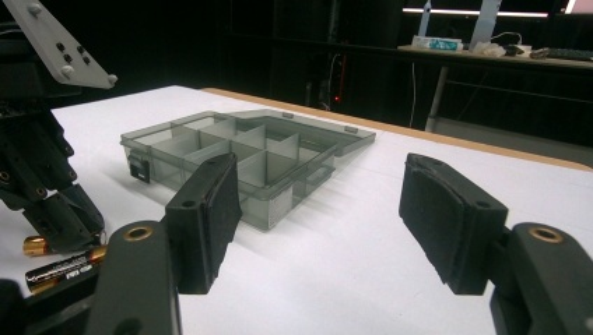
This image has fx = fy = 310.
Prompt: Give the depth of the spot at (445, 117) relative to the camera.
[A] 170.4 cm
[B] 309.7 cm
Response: A

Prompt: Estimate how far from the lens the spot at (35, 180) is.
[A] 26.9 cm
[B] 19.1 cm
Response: B

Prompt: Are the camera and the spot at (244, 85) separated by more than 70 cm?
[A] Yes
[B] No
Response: A

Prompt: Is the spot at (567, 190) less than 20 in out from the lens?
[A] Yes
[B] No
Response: A

